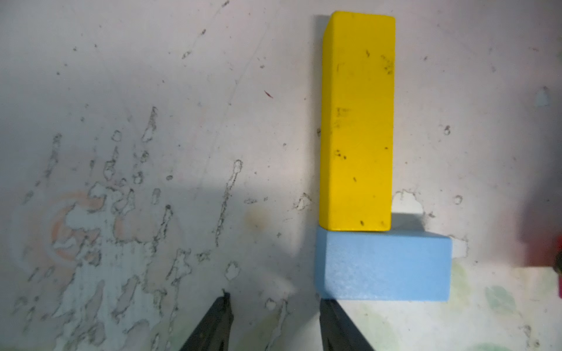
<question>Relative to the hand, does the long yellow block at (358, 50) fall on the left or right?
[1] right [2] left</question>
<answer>1</answer>
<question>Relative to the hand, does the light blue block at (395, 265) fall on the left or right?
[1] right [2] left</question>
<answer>1</answer>
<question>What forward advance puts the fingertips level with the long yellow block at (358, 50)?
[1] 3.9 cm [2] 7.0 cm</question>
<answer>1</answer>
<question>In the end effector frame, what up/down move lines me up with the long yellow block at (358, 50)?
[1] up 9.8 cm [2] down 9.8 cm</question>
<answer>1</answer>
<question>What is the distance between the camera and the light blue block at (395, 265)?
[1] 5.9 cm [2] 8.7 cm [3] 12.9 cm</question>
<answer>2</answer>
